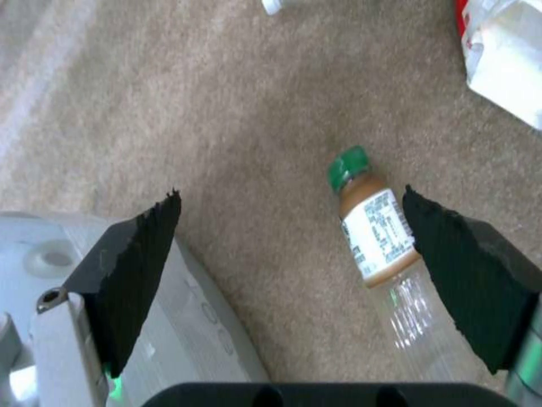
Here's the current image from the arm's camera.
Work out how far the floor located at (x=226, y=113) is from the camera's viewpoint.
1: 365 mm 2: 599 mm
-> 1
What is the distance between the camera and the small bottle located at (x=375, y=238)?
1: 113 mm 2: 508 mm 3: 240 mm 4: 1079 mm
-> 3
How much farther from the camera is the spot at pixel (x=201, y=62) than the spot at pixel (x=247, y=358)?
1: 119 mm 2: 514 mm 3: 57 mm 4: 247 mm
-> 1
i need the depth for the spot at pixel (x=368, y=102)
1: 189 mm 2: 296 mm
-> 2
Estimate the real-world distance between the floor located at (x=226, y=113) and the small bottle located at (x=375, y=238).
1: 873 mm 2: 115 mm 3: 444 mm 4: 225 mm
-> 4
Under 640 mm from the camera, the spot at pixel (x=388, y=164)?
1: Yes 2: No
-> 1
